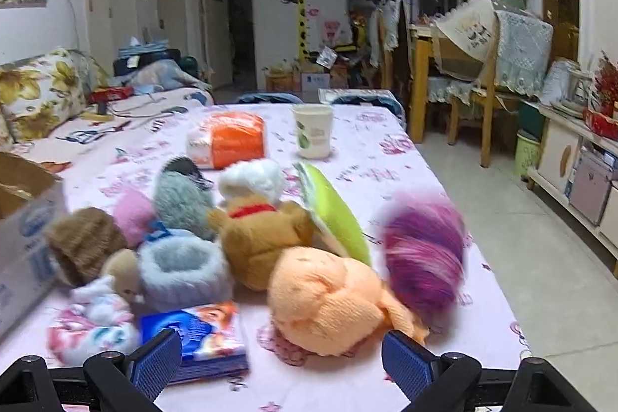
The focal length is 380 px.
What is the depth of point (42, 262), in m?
0.309
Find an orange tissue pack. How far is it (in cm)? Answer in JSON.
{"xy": [227, 138], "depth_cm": 55.2}
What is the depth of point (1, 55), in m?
1.089
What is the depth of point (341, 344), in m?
0.247
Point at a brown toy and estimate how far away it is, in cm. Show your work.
Position in the image: (255, 230)
Endpoints: (225, 255), (309, 217)
Apparent size = √((309 − 225)² + (255 − 217)²) = 92 px
Real size ≈ 7.5 cm
Distance = focal length × real size ÷ apparent size = 380 × 7.5 ÷ 92 = 31.0 cm
